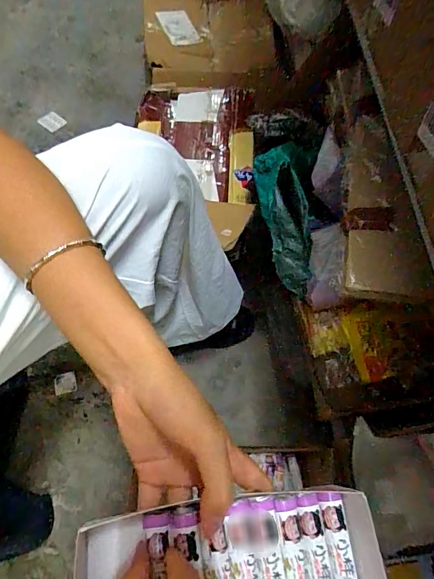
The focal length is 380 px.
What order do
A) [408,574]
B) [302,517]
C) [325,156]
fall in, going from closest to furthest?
1. [302,517]
2. [408,574]
3. [325,156]

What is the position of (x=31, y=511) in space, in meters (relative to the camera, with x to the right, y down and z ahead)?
(-0.314, 0.375, 0.634)

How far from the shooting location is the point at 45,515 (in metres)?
0.637

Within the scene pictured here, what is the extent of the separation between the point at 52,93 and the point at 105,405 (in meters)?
0.960

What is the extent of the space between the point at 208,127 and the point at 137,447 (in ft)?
2.017

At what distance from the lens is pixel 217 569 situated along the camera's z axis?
0.740 feet

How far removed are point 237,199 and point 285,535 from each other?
0.494m

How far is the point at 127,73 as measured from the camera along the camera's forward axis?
1017 mm

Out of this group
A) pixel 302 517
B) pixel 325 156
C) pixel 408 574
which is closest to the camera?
pixel 302 517

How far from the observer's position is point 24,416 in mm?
695

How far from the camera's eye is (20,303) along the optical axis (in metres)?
0.327

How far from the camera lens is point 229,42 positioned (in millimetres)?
897

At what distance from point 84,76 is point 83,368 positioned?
35.21 inches

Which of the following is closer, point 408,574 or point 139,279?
point 139,279

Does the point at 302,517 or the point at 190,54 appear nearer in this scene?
the point at 302,517

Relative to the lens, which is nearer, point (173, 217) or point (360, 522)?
point (360, 522)

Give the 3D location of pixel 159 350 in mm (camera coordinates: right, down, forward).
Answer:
(-38, 41, 250)

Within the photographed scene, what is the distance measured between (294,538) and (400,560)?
0.389 m

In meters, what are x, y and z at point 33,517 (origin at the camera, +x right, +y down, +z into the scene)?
(-0.309, 0.383, 0.631)

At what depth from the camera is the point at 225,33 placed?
0.909 metres

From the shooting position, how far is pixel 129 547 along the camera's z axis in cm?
23.9

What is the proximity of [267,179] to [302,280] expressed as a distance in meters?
0.167

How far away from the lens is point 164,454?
0.256 meters
